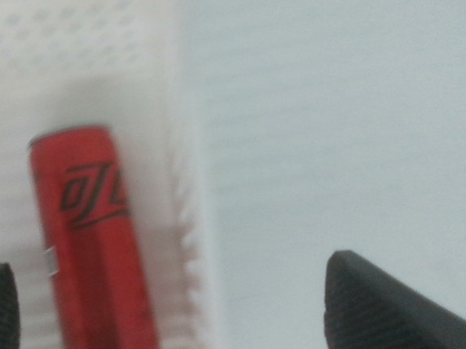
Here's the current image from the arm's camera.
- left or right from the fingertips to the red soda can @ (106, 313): Left
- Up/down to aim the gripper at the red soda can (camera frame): Down
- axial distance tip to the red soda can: 110mm
